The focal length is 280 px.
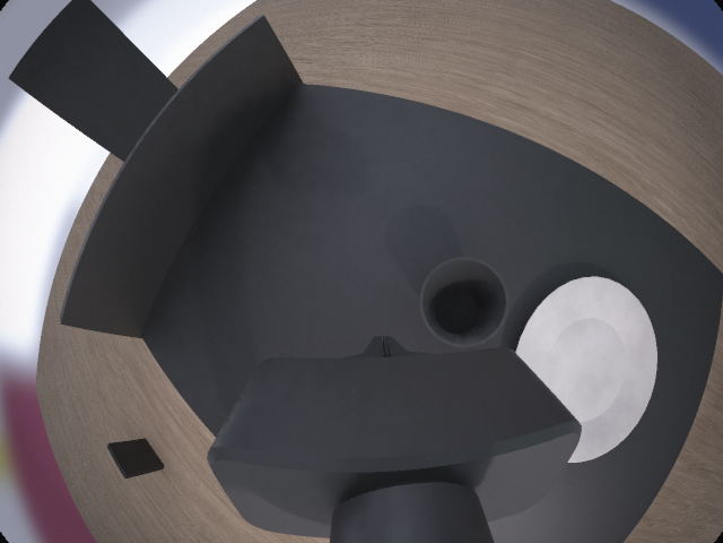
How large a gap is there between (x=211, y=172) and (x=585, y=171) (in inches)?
26.57

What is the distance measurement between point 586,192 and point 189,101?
0.666 m

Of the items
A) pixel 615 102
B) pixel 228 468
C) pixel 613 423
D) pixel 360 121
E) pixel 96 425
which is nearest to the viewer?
pixel 228 468

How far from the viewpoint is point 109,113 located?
0.946 metres

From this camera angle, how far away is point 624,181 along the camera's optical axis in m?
0.808

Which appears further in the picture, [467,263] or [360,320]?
[360,320]

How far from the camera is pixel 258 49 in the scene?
39.7cm

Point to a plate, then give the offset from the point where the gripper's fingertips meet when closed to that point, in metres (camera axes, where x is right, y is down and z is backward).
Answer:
(593, 359), offset (0.280, 0.068, -0.086)

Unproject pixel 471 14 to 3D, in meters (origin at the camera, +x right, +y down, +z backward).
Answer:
(0.847, -1.977, -1.352)

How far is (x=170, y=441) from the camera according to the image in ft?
3.436

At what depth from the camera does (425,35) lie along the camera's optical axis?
135.6 centimetres

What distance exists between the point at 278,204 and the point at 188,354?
311mm

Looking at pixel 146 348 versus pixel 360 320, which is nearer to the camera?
pixel 360 320

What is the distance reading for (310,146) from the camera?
457 millimetres

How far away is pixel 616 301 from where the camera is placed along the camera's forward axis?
249 millimetres

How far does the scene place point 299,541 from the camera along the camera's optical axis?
30.16 inches

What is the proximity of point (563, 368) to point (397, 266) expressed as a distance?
254 mm

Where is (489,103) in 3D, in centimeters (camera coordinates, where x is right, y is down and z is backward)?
(62.8, -82.2, -108.3)
